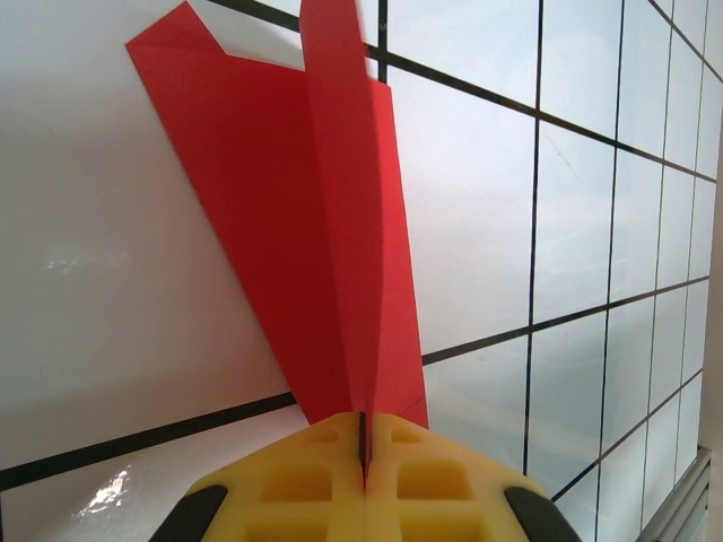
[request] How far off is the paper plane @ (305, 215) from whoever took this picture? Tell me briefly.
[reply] Around 12.0 cm.
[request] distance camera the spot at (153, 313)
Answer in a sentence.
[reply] The depth is 9.7 cm.
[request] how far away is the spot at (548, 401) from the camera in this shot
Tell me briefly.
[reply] Maybe 23.1 cm.
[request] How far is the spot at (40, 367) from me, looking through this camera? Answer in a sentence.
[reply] I'd estimate 8.4 cm.
